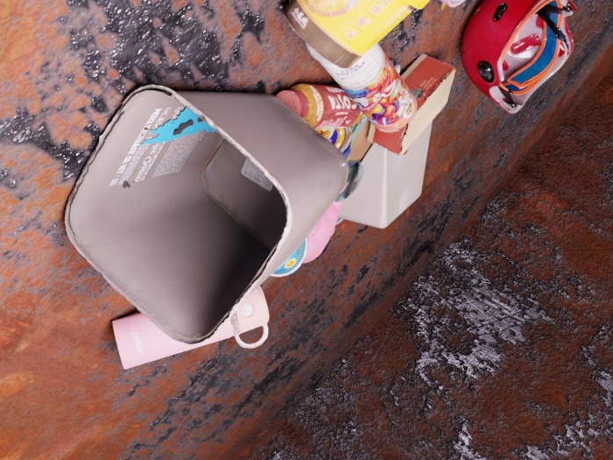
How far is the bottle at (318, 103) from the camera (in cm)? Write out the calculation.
Edges: (276, 94), (361, 116)
Physical size across the line of sight ≈ 11.1 cm
Size in the image = √((361 - 276)² + (116 - 94)²) = 88 px
Focal length ≈ 800 px
Distance from the camera = focal length · physical size / size in the image = 800 · 11.1 / 88 = 100.9 cm
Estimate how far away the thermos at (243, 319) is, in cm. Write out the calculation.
Edges: (116, 347), (269, 313)
Physical size across the line of sight ≈ 20.8 cm
Size in the image = √((269 - 116)² + (347 - 313)²) = 157 px
Distance from the camera = focal length · physical size / size in the image = 800 · 20.8 / 157 = 106.0 cm
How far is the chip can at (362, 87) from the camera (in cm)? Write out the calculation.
Edges: (308, 45), (387, 132)
Physical size across the line of sight ≈ 14.3 cm
Size in the image = √((387 - 308)² + (132 - 45)²) = 118 px
Distance from the camera = focal length · physical size / size in the image = 800 · 14.3 / 118 = 96.9 cm
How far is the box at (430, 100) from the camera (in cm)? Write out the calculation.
Edges: (440, 60), (388, 150)
Physical size across the line of sight ≈ 16.2 cm
Size in the image = √((440 - 388)² + (150 - 60)²) = 104 px
Distance from the camera = focal length · physical size / size in the image = 800 · 16.2 / 104 = 124.6 cm
